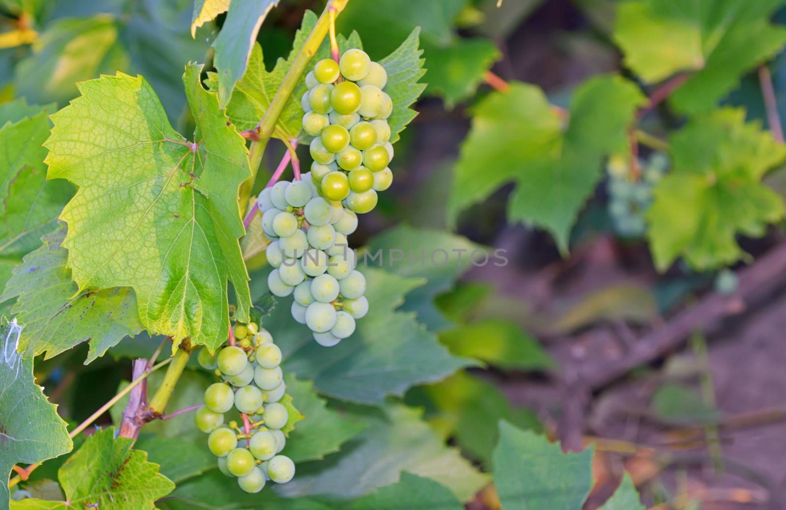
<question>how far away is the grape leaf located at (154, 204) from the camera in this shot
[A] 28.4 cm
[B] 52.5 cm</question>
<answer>[B] 52.5 cm</answer>
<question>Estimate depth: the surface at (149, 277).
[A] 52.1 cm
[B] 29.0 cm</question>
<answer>[A] 52.1 cm</answer>
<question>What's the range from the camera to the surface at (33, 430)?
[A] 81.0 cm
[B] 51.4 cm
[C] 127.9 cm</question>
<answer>[B] 51.4 cm</answer>
